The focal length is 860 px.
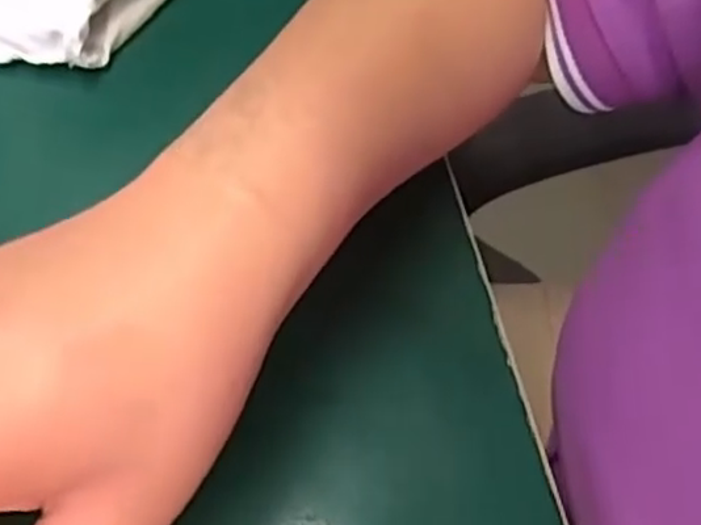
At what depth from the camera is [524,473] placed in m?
0.260

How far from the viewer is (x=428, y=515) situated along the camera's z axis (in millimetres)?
253

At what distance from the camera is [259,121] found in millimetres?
217

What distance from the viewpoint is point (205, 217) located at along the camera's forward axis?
19.7 centimetres

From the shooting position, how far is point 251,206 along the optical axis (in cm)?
20.0

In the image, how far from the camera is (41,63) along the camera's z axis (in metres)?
0.315

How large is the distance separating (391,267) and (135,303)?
0.120m

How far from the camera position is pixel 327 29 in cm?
25.8

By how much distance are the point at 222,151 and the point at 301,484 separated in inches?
3.96

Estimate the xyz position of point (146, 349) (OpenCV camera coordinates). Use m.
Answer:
(-0.042, 0.018, 0.179)

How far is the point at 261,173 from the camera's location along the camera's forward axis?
0.678 ft

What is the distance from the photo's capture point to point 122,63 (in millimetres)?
324

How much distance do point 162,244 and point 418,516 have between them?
0.114m

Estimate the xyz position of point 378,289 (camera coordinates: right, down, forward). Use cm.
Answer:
(0.9, 0.8, 28.3)

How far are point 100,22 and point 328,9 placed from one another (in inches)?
3.98

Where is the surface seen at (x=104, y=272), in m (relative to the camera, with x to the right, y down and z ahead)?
(-0.053, 0.002, 0.185)
